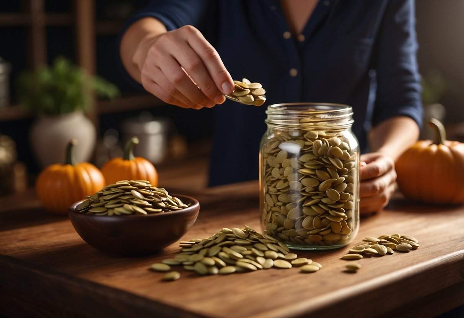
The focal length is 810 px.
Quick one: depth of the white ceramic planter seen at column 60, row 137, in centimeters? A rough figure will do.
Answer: 202 cm, roughly.
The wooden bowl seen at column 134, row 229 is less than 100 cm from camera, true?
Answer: yep
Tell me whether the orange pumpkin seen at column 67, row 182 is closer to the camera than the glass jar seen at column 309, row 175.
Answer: nope
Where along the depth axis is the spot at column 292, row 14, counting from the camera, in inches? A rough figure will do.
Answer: Estimated at 53 in.
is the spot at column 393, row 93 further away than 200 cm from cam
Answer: nope
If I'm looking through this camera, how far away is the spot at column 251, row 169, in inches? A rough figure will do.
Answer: Approximately 56 in.
